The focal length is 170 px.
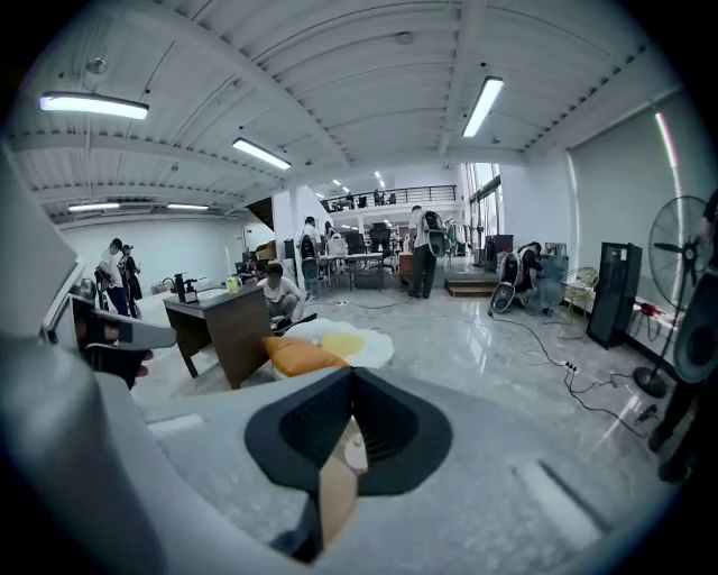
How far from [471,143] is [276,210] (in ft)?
16.130

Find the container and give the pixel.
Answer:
(353, 452)

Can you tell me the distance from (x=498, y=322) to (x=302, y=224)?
4.445m

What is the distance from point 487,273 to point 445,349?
111.77 inches

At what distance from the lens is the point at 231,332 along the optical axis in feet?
2.786

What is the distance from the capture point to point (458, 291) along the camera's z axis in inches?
106.70

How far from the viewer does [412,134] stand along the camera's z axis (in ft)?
7.395

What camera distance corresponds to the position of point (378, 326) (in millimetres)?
1995

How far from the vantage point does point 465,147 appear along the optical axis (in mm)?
2443

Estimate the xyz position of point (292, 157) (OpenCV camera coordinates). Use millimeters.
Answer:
(-1256, -2490, 2790)

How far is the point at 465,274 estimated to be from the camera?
3231mm

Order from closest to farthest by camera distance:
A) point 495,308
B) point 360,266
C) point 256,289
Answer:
1. point 256,289
2. point 495,308
3. point 360,266

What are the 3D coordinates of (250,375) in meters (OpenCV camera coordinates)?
(-0.734, 0.645, 0.989)

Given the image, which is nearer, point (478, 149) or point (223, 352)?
point (223, 352)

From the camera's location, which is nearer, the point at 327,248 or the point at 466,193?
the point at 327,248

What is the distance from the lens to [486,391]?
86.6cm

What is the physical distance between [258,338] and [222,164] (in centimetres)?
333.3

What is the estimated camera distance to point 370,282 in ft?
12.340
